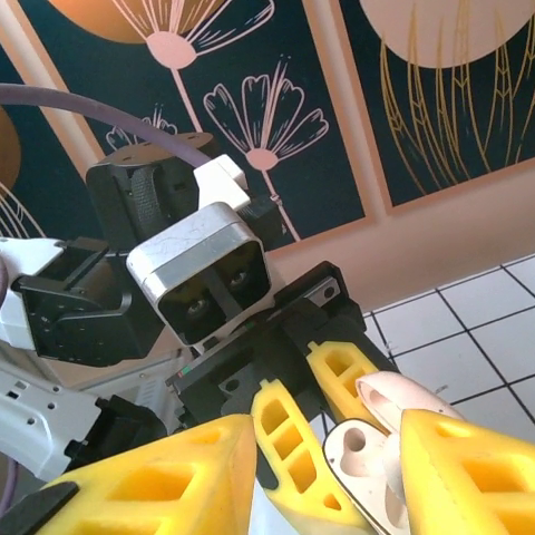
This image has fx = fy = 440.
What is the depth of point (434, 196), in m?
0.66
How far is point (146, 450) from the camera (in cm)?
7.3
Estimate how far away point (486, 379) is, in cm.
47.9
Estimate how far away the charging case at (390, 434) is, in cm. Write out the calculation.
Real size ≈ 4.3 cm
Opposite edges: (357, 507), (415, 381)
Size in pixels = √((415 − 357)² + (507 − 381)²) = 139 px
Distance = focal length × real size ÷ size in pixels = 440 × 4.3 ÷ 139 = 13.6 cm
